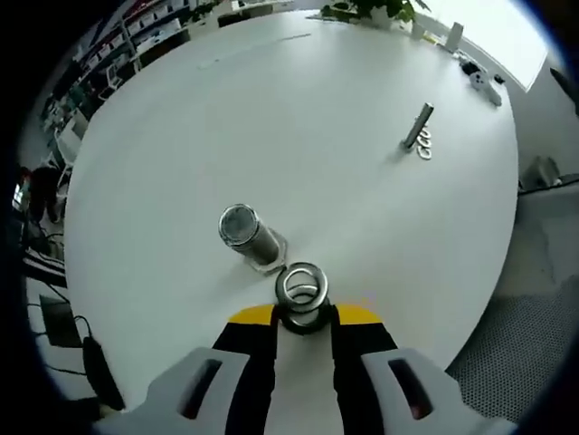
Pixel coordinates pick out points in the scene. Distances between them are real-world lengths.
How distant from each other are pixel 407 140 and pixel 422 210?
0.243 ft

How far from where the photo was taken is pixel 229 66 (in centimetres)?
24.9

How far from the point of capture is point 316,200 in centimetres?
15.1

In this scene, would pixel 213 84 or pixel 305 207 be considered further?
pixel 213 84

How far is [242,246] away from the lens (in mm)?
74

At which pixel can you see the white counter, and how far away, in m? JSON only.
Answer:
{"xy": [298, 109], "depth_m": 0.190}

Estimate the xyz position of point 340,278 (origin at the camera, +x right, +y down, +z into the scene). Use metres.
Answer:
(0.027, 0.041, 0.130)

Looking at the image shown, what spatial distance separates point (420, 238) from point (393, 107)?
17.2 centimetres

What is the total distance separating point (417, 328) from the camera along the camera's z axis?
114mm

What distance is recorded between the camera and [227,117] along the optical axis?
0.624 ft

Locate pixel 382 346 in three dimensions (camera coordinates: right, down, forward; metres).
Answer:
(0.032, 0.050, 0.059)

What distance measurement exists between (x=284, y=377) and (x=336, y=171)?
0.171m

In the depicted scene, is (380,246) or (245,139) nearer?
(380,246)

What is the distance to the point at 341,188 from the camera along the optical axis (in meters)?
0.154

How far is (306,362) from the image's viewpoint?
110 millimetres

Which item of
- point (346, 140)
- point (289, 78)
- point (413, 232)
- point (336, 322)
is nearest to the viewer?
point (336, 322)

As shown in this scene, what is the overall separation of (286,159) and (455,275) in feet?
0.615

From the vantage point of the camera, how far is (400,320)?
0.385ft
